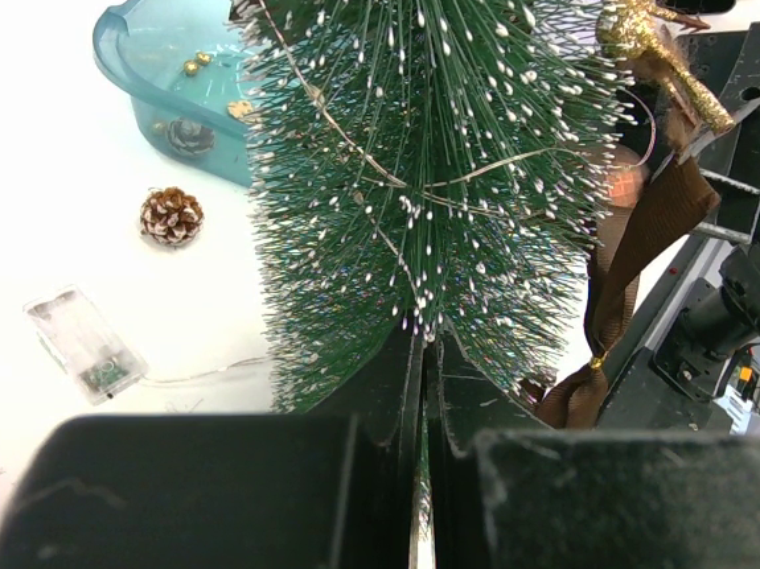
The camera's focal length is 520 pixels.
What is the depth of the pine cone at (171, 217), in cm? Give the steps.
Actual span ≈ 4.3 cm
Endpoints: (144, 202), (197, 231)
Span in pixels = √((197 - 144)² + (231 - 202)²) = 60 px
Distance from the camera = focal length · actual span / span in pixels = 520 · 4.3 / 60 = 37.3 cm
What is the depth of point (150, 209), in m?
0.378
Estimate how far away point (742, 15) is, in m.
0.265
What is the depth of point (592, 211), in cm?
12.6
